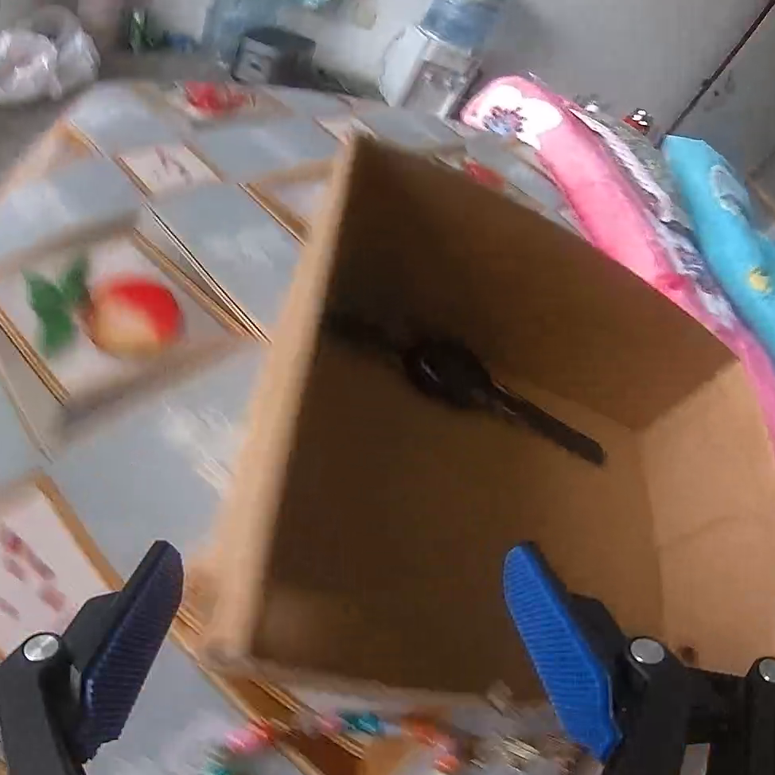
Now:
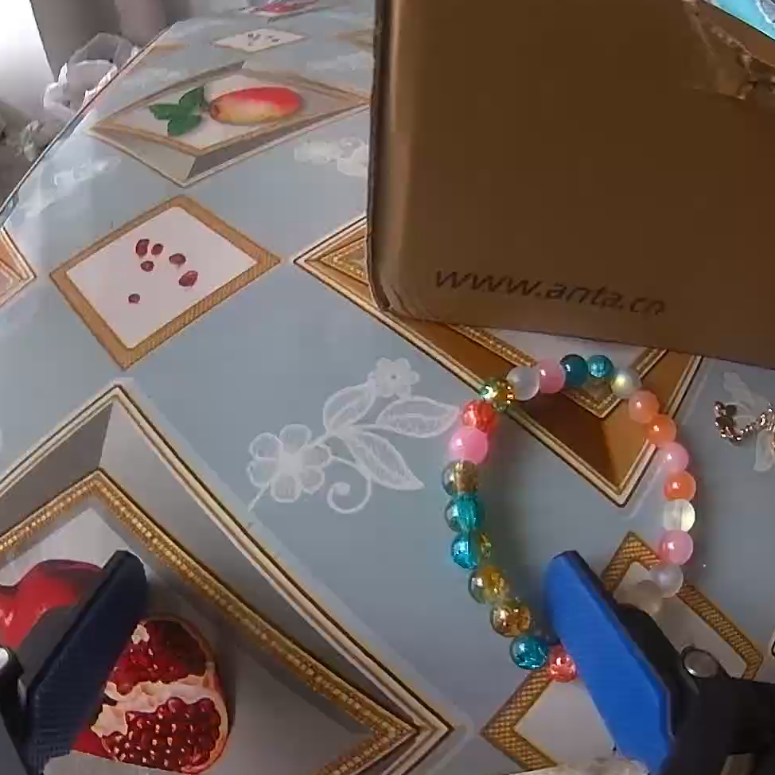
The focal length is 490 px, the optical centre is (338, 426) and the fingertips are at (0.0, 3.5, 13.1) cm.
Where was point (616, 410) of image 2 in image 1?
[373, 751]
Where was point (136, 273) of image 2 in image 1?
[5, 572]
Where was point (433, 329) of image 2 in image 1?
[241, 680]
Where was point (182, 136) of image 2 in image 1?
[52, 358]
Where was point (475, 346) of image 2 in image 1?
[270, 698]
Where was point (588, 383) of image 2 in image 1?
[355, 732]
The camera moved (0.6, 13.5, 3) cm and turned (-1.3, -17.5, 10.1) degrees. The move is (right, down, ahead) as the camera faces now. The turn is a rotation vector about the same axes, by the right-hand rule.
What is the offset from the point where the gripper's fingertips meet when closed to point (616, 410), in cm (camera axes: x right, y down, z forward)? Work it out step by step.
Match in image 1: (373, 751)
Lens distortion: too large to triangulate
Depth by eye ≈ 13.9 cm
Right of the camera ≈ 8.9 cm
Down from the camera ≈ -0.5 cm
From the fingertips = (right, down, depth) − fingertips = (8.9, -0.5, 13.9) − (0.0, 3.5, 13.1) = (8.9, -4.0, 0.8) cm
Would the fingertips close on that exact spot? no
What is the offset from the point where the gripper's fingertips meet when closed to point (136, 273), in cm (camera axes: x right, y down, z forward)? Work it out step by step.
Match in image 1: (5, 572)
Lens distortion: too large to triangulate
Depth by eye ≈ 16.8 cm
Right of the camera ≈ -7.6 cm
Down from the camera ≈ -5.8 cm
From the fingertips = (right, down, depth) − fingertips = (-7.6, -5.8, 16.8) − (0.0, 3.5, 13.1) = (-7.6, -9.3, 3.7) cm
Would the fingertips close on that exact spot? no
